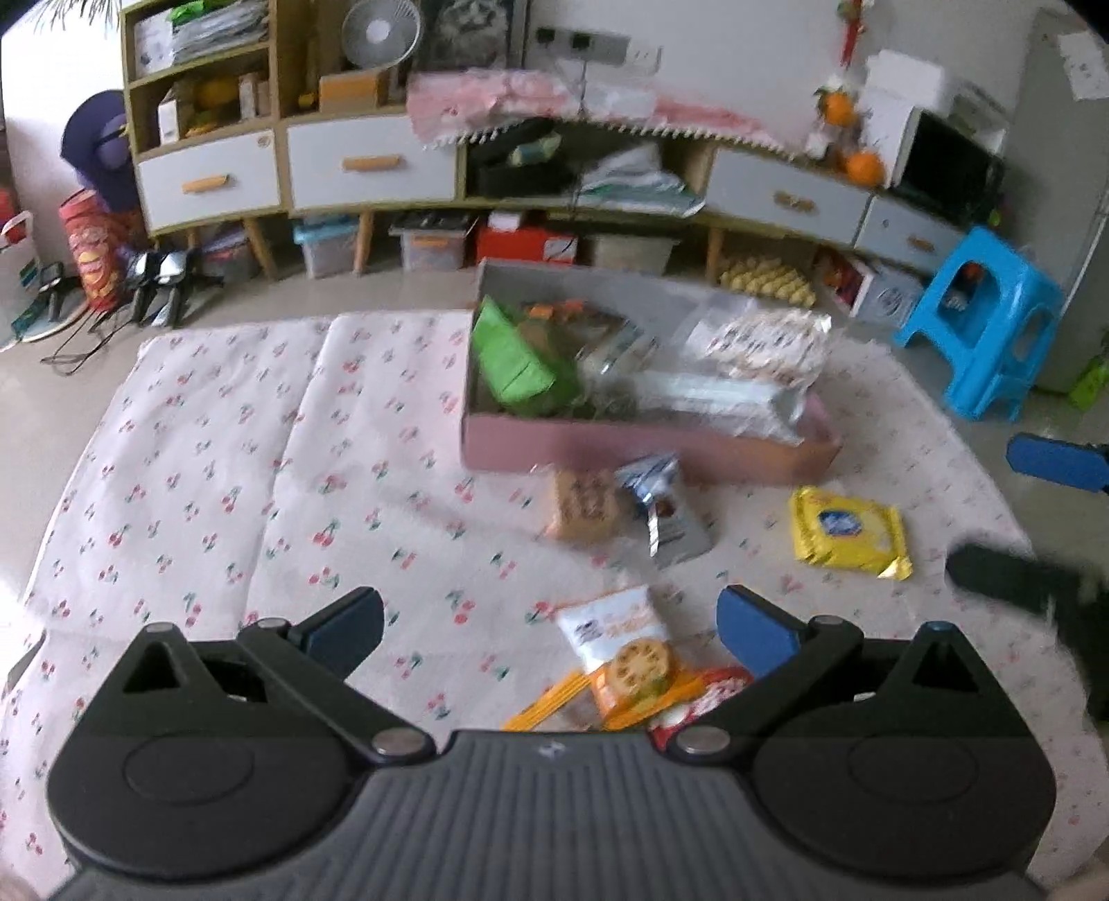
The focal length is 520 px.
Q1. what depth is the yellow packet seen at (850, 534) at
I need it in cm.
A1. Depth: 28.4 cm.

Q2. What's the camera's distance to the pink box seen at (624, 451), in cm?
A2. About 29.7 cm.

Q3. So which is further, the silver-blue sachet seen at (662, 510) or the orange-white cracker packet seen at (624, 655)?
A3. That would be the silver-blue sachet.

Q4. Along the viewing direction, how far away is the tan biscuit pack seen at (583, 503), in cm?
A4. Looks like 27.3 cm.

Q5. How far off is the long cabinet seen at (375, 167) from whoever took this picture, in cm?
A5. The depth is 86.7 cm.

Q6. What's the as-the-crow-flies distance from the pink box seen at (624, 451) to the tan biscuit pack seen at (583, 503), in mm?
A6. Estimated: 45 mm.

